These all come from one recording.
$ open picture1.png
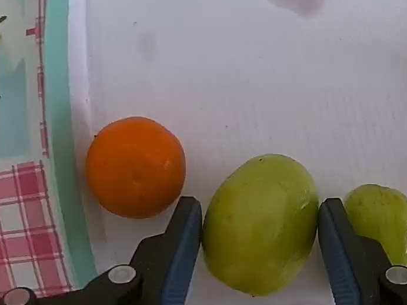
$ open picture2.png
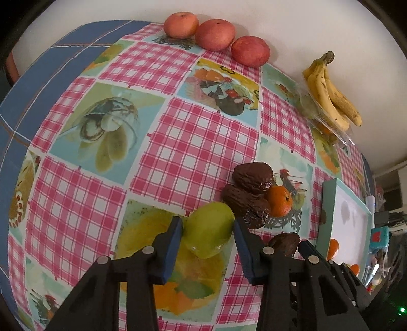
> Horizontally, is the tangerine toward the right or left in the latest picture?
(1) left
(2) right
2
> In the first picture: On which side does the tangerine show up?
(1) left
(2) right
1
